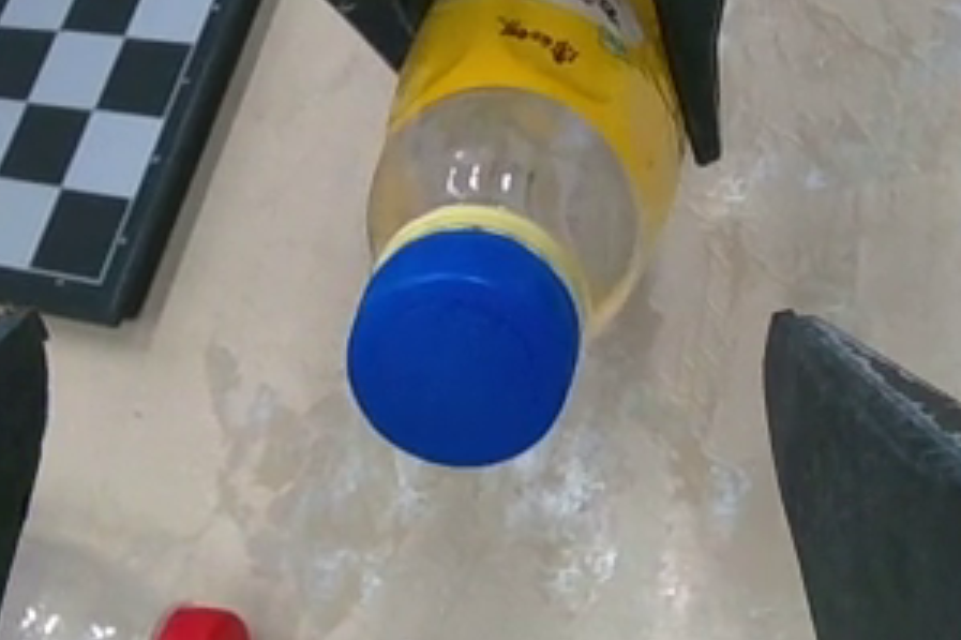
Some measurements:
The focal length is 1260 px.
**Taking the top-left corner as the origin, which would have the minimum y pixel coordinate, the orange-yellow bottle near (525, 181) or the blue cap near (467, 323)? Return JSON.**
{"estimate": "the orange-yellow bottle"}

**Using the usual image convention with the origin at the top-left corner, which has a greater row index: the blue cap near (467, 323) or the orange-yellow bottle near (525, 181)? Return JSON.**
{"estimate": "the blue cap"}

